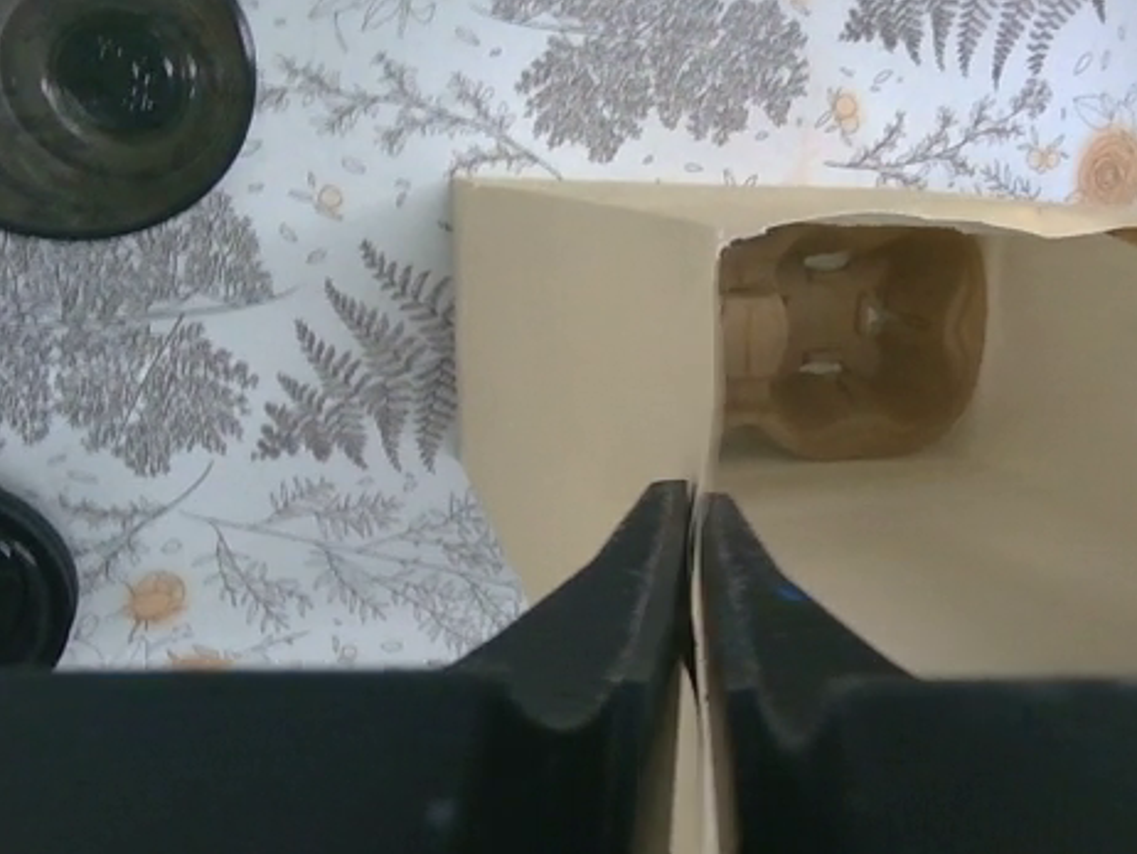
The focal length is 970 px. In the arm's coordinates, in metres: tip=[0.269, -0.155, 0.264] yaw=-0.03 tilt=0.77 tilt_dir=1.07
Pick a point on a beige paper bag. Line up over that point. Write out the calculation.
Beige paper bag: pixel (596, 377)
Spot straight below the gripper: (596, 438)
Error right in the picture ≈ 0.001 m
Error up in the picture ≈ 0.013 m
Picture right, in the arm's axes = (cos(yaw), sin(yaw)) = (cos(-0.03), sin(-0.03)) = (1.000, -0.030)
Picture up, in the arm's axes = (-sin(yaw), cos(yaw)) = (0.030, 1.000)
Move = error right × picture right + error up × picture up = 0.001 × (1.000, -0.030) + 0.013 × (0.030, 1.000) = (0.001, 0.013) m
New position = tip + move = (0.269, -0.155) + (0.001, 0.013) = (0.270, -0.142) m
Distance to move = √(0.001² + 0.013²) = 0.013 m
Lined up to begin with (within 0.02 m)? 0.013 < 0.02, so yes
